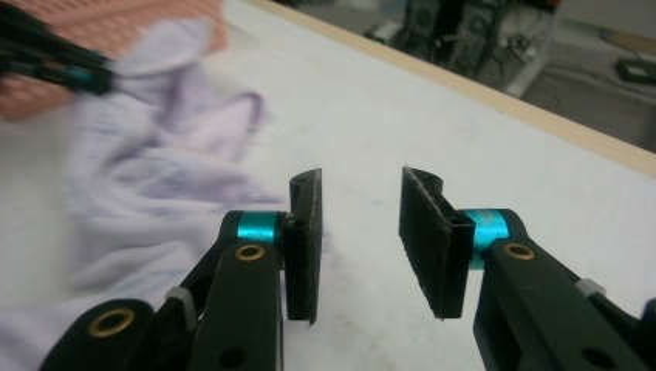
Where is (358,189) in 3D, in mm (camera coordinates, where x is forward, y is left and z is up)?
(287, -26, -4)

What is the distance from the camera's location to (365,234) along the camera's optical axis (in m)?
0.256

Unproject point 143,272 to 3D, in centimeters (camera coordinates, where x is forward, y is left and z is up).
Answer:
(22.7, 12.5, -6.0)

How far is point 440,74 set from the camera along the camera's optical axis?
0.445 metres

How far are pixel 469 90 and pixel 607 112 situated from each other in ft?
4.946

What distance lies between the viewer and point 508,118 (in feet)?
1.179

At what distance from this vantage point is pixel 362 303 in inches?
8.60

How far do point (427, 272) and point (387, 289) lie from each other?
0.149 meters

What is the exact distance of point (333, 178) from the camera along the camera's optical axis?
11.63 inches

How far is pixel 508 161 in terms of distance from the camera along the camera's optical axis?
31.2cm

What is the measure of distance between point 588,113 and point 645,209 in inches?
59.83

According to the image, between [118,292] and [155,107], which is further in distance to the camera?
[155,107]

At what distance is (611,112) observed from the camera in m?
1.470

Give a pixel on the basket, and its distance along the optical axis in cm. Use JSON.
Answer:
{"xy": [116, 20], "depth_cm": 36.7}

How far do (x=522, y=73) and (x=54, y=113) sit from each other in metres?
1.768

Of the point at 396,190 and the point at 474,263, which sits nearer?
the point at 474,263

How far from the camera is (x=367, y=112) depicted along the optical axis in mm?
363

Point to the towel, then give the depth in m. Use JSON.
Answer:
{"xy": [146, 186], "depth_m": 0.255}

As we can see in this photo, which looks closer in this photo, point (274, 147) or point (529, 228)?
point (529, 228)
